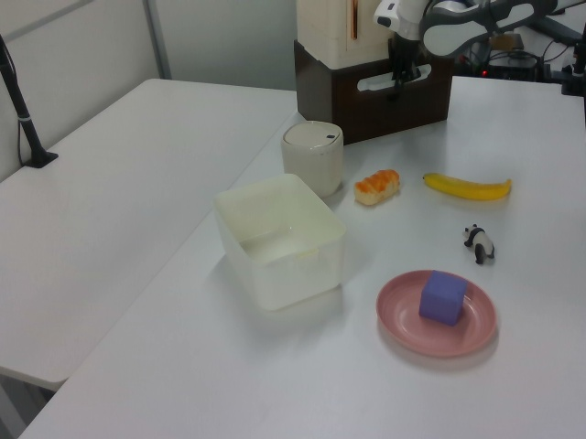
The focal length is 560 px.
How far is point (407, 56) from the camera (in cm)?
126.7
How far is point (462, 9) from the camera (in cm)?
105.4
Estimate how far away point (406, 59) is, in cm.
129.2
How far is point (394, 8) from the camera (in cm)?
121.1
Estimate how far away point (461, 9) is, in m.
1.05
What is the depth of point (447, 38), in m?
1.06
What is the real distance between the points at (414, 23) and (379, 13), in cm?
8.7
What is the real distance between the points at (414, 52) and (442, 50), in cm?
18.3
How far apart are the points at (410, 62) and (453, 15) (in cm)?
24.2
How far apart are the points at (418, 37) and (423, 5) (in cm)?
8.4
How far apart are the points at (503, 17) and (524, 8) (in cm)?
3.8
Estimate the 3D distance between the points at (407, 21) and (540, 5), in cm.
29.5
